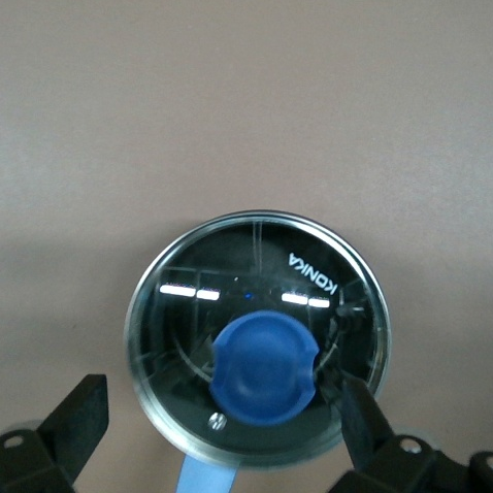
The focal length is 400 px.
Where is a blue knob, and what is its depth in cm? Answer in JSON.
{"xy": [262, 367], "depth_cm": 21.5}
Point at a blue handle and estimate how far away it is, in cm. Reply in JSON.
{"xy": [203, 479], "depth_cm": 27.0}
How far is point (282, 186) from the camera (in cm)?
33.6
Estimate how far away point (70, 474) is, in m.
0.12
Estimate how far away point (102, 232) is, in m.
0.34
